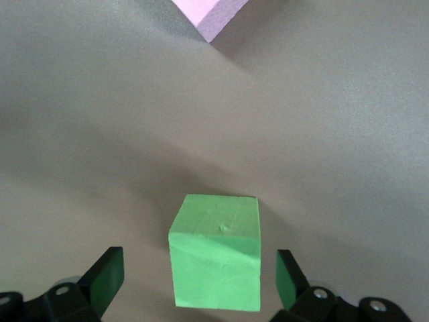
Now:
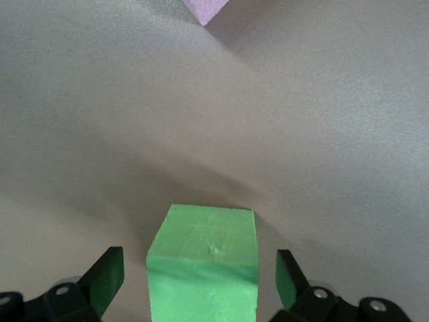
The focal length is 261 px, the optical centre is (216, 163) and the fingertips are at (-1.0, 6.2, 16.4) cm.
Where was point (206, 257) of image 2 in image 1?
[217, 233]
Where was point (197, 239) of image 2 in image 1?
[209, 220]
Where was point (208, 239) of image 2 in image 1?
[218, 220]
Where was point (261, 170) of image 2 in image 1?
[263, 162]
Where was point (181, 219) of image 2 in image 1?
[196, 205]
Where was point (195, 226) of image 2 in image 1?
[207, 210]
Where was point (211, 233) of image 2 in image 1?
[221, 215]
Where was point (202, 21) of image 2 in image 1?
[207, 39]
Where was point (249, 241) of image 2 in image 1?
[253, 221]
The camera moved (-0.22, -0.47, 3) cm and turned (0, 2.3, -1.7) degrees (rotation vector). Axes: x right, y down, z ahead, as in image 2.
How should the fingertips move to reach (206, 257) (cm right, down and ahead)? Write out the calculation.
Same point in image 1: (217, 233)
Lens distortion: small
Without the rotation = (217, 233) rotated by (0, -2.3, 1.7) degrees = (204, 233)
Shift in y = 233 - 257 = -24 px
Pixels from centre = 233 - 163 = 70 px
Depth = (focal length * move down - pixels from centre * move ahead) / shift = (261 * (-0.47) - 70 * 3) / (-24) = (-122.67 - 210) / (-24) = -332.67 / (-24) = 13.9 cm
Right of the camera = (x - centre x) * depth / focal length = (206 - 216) * 13.9 / 261 = -0.5 cm
Down from the camera = (y - centre y) * depth / focal length = (257 - 163) * 13.9 / 261 = 5.0 cm
From the fingertips = (right, down, depth) - fingertips = (-0.5, 5.0, 13.9) - (-1.0, 6.2, 16.4) = (0.5, -1.2, -2.5) cm
Between the fingers? maybe
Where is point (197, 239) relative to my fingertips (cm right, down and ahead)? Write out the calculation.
Same point in image 1: (209, 220)
Lens distortion: small
Without the rotation = (209, 220) rotated by (0, -2.3, 1.7) degrees = (197, 220)
Shift in y = 220 - 239 = -19 px
Pixels from centre = 220 - 163 = 57 px
Depth = (focal length * move down - pixels from centre * move ahead) / shift = (261 * (-0.47) - 57 * 3) / (-19) = (-122.67 - 171) / (-19) = -293.67 / (-19) = 15.5 cm
Right of the camera = (x - centre x) * depth / focal length = (197 - 216) * 15.5 / 261 = -1.1 cm
Down from the camera = (y - centre y) * depth / focal length = (239 - 163) * 15.5 / 261 = 4.5 cm
From the fingertips = (right, down, depth) - fingertips = (-1.1, 4.5, 15.5) - (-1.0, 6.2, 16.4) = (-0.1, -1.7, -0.9) cm
Between the fingers? no
